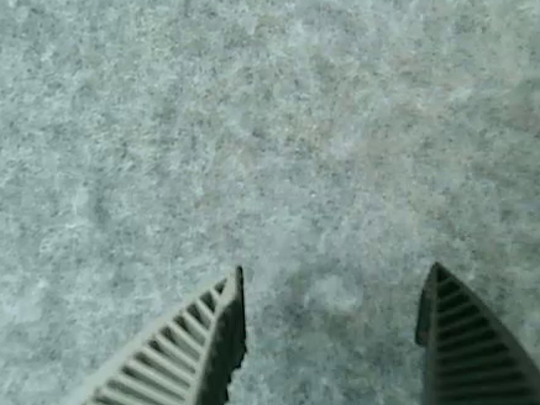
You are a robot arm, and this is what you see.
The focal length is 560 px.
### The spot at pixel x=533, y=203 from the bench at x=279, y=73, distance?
About 0.071 m.

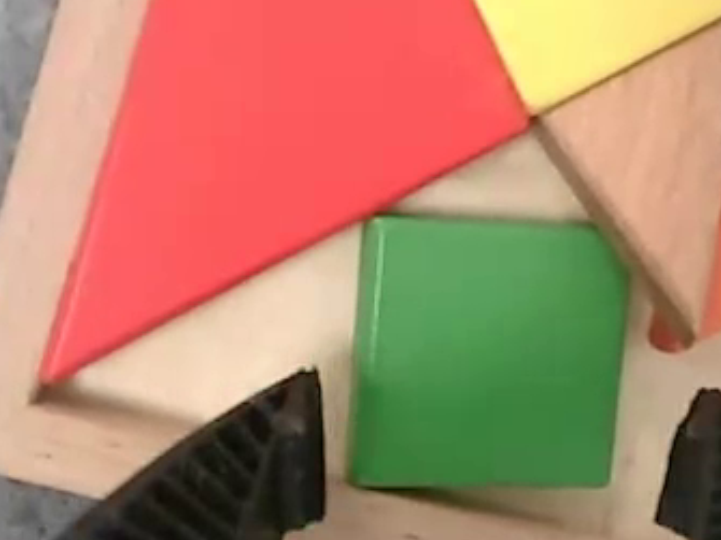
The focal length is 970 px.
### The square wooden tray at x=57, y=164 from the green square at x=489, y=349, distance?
About 0.062 m.

